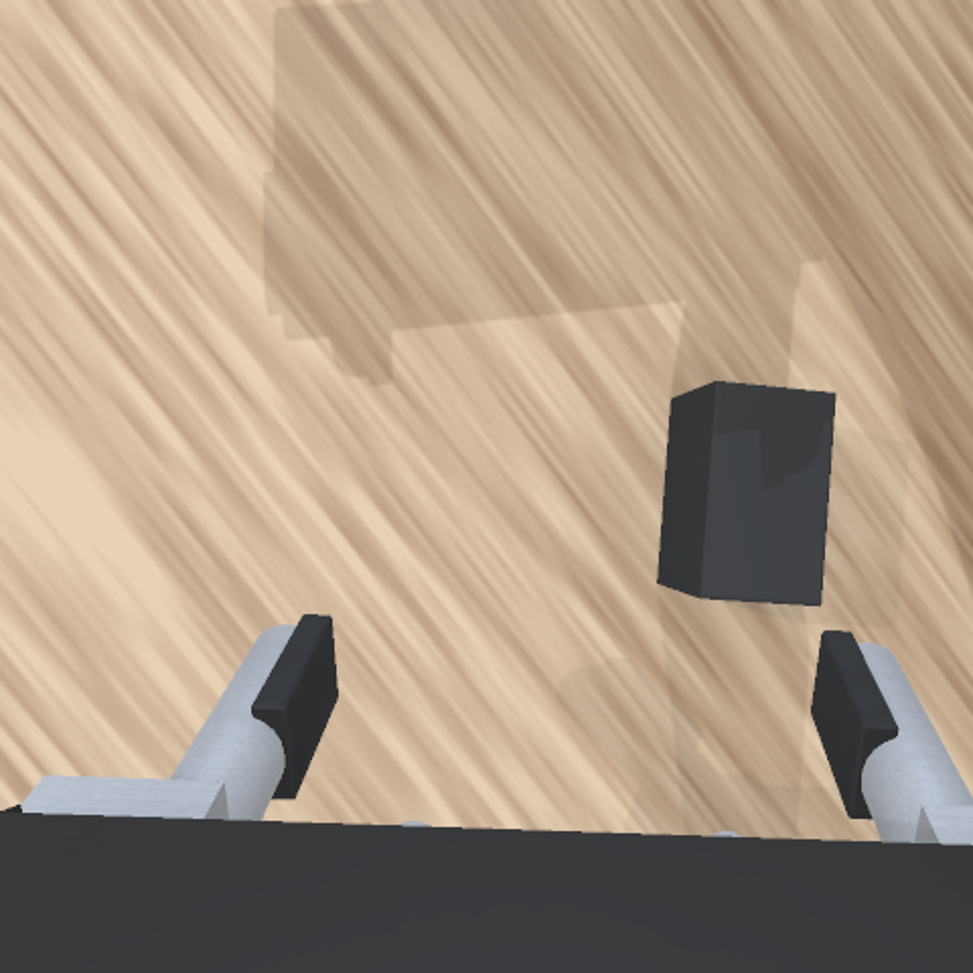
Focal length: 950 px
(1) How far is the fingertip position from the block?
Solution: 6.9cm.
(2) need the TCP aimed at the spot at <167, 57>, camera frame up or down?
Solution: Up.
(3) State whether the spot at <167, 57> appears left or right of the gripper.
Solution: Left.
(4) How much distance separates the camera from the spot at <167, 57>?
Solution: 23.8cm.
